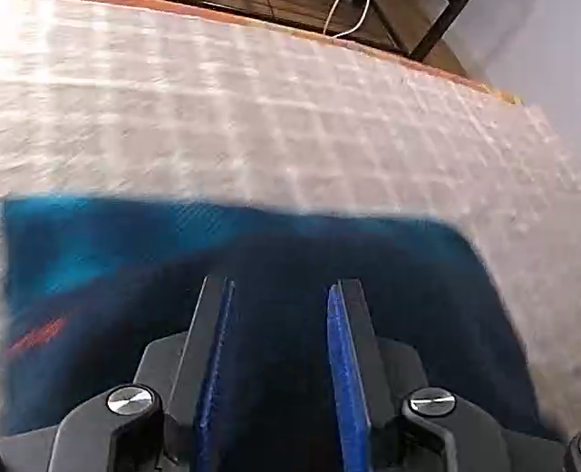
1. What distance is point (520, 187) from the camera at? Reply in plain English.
It's 65.8 cm away.
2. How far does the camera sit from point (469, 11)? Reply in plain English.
The depth is 160.2 cm.
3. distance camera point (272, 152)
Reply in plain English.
It's 46.4 cm away.
